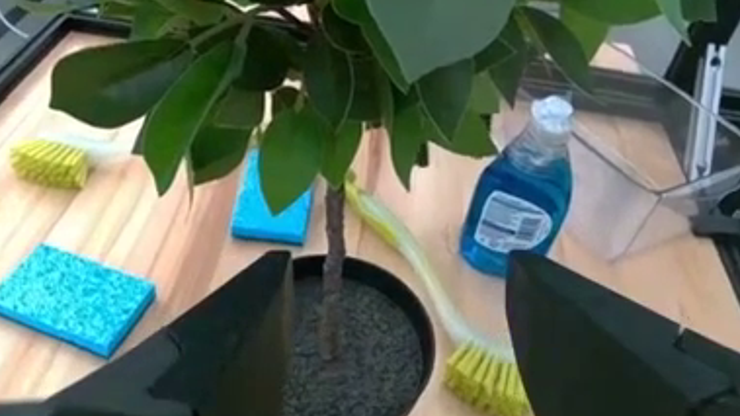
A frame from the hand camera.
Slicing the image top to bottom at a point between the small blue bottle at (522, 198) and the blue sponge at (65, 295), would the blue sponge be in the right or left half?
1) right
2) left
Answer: 2
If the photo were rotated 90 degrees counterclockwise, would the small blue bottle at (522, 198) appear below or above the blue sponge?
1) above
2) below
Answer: 1
